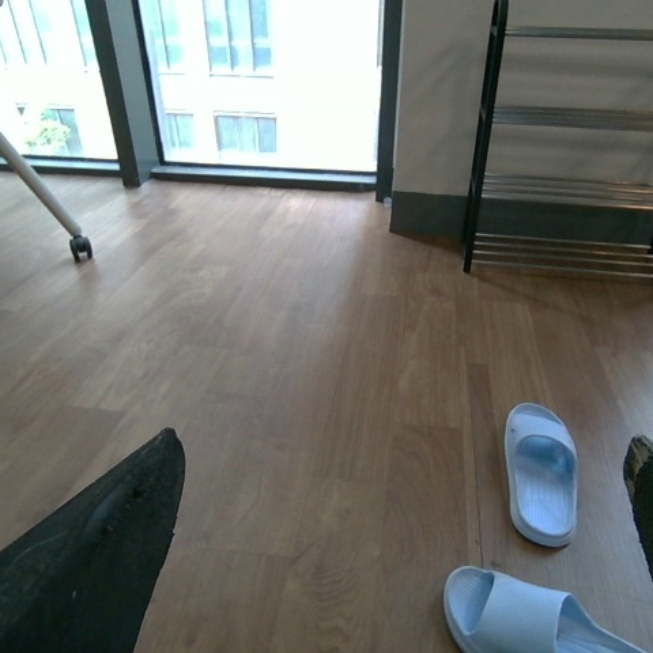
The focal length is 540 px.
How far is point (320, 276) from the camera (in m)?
1.222
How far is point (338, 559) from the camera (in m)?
0.626
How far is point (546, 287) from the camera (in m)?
1.158
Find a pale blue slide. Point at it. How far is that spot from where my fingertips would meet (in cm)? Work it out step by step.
Where the fingertips would meet: at (397, 447), depth ≈ 10.2 cm
Pale blue slide: at (542, 471), depth ≈ 69.5 cm
Forward = object depth - fingertip depth = 69.5 - 10.2 = 59.3 cm
Right of the fingertips ≈ 23.9 cm
Down from the fingertips ≈ 15.6 cm
Distance = √(forward² + right² + down²) = √(59.3² + 23.9² + 15.6²) = 65.8 cm
